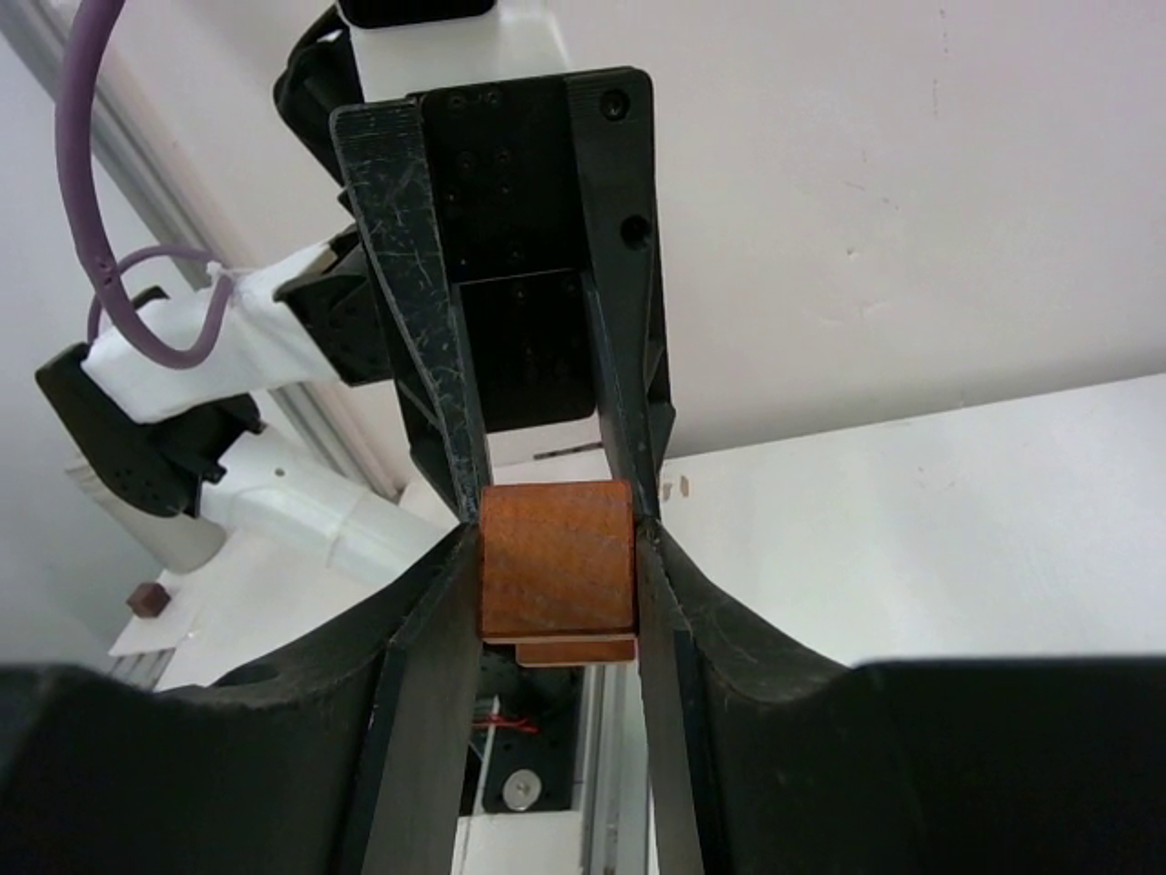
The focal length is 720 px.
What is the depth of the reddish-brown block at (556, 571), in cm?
13.8
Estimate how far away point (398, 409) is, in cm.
80.2
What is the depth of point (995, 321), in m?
0.650
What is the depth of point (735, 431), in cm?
77.0
